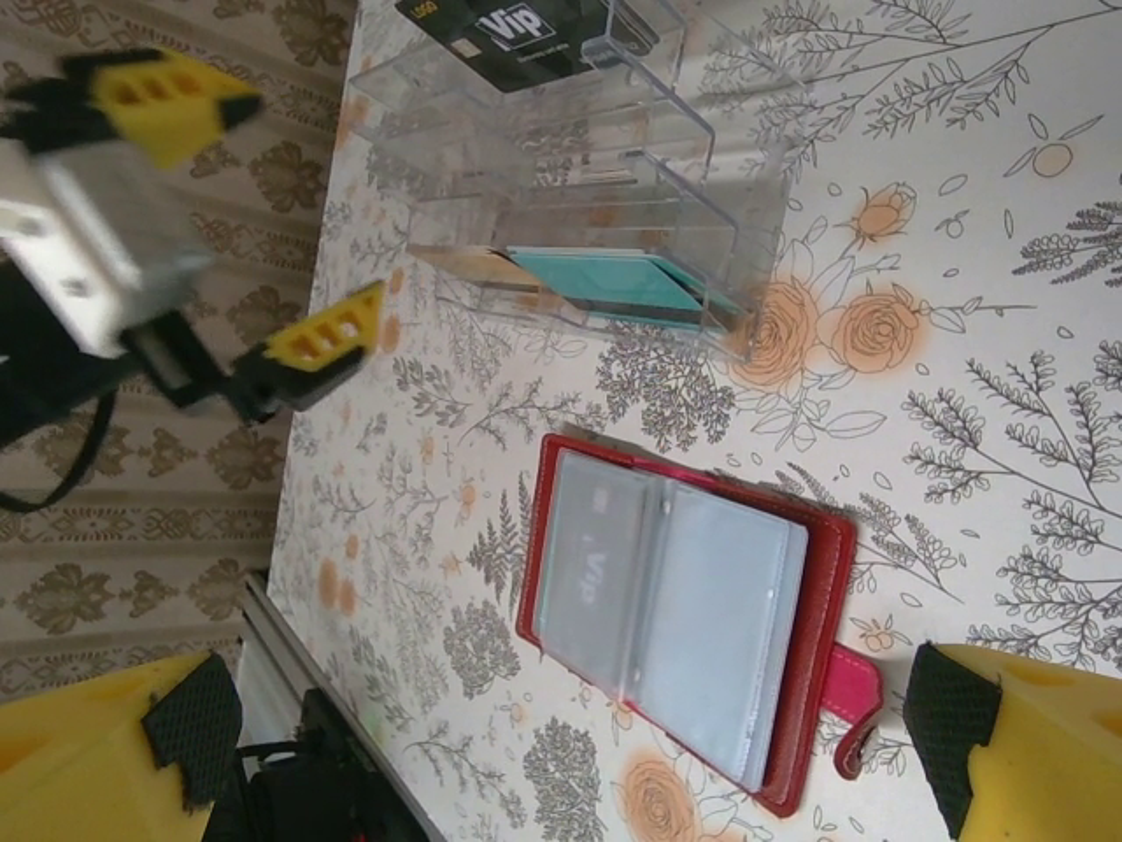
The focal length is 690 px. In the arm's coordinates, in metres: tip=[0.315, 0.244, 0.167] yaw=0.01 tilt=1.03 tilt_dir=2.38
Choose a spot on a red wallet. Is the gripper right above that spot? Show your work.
Red wallet: at (828, 676)
Where the gripper would land: (993, 611)
Offset right in the image ≈ -0.051 m
Offset up in the image ≈ -0.022 m
Image right, in the arm's axes = (cos(yaw), sin(yaw)) = (cos(0.01), sin(0.01)) = (1.000, 0.010)
Image up, in the arm's axes = (-sin(yaw), cos(yaw)) = (-0.010, 1.000)
Move = offset right × image right + offset up × image up = -0.051 × (1.000, 0.010) + (-0.022) × (-0.010, 1.000) = (-0.051, -0.023) m
Goal = tip + move = (0.315, 0.244) + (-0.051, -0.023) = (0.264, 0.221) m
Length of the move = √((-0.051)² + (-0.023)²) = 0.056 m
Lined up (within 0.02 m)? 0.056 ≥ 0.02, so no
